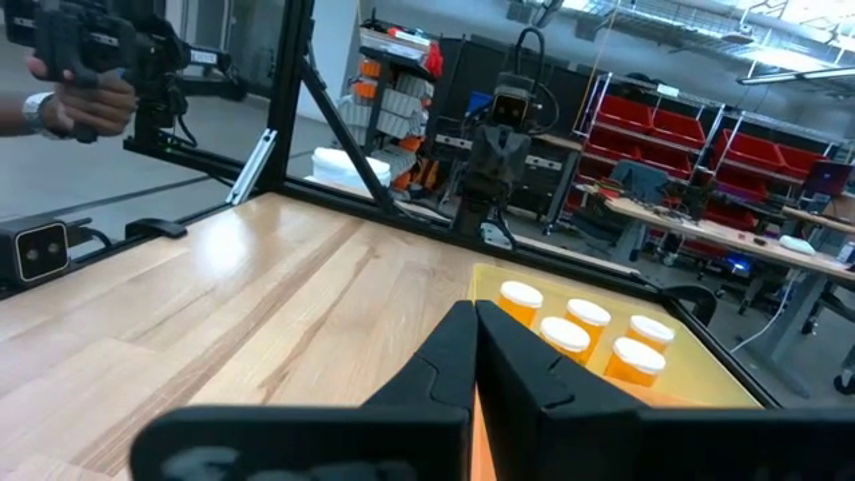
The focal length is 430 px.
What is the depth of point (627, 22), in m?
4.392
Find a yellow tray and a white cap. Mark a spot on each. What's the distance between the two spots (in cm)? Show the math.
Yellow tray: at (696, 380), depth ≈ 44.0 cm
White cap: at (563, 333), depth ≈ 39.2 cm
Offset across the image ≈ 16.4 cm
Depth offset = 44.0 − 39.2 = 4.8 cm
Straight-line distance = √(offset across the image² + depth offset²) = √(16.4² + 4.8²) = 17.1 cm
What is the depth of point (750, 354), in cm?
287.2
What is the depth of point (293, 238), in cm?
60.3
